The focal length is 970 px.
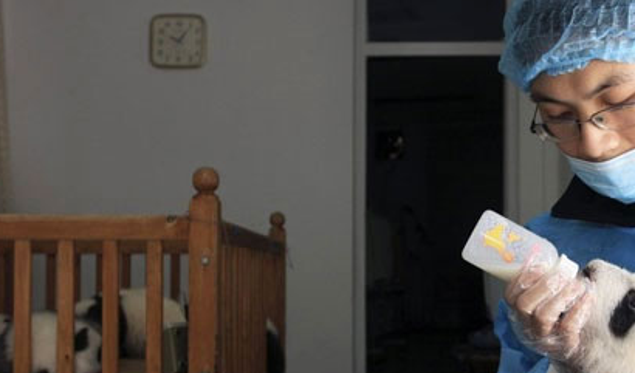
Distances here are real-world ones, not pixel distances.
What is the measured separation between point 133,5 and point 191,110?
621 mm

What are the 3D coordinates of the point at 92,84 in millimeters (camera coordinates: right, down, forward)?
(-1174, -531, 5106)

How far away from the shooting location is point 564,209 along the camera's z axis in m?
1.32

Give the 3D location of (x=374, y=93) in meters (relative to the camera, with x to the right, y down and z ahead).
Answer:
(0.56, -0.91, 9.53)

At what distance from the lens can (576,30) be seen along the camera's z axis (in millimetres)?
1157

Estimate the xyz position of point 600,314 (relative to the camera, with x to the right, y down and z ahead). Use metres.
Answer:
(0.30, 0.13, 1.00)

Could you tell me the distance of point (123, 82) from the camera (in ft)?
16.7

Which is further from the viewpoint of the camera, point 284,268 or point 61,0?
point 61,0

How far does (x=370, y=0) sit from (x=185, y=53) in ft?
3.40

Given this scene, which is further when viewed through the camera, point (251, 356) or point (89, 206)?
point (89, 206)

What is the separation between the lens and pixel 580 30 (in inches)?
45.5

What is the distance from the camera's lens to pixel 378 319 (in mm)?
8223

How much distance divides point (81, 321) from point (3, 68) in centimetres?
249

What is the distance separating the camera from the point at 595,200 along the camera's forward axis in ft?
4.26

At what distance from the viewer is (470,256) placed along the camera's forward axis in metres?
1.06

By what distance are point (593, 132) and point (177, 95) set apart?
4.06 m

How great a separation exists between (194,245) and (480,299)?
7804 mm

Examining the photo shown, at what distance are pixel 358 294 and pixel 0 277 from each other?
1.97 meters

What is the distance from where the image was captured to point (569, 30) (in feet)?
3.82

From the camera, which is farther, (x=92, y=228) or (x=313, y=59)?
(x=313, y=59)

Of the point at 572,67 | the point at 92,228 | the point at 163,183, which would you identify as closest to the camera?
the point at 572,67

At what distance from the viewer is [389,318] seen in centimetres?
852

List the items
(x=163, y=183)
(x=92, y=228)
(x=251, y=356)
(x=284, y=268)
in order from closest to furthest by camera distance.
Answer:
1. (x=92, y=228)
2. (x=251, y=356)
3. (x=284, y=268)
4. (x=163, y=183)
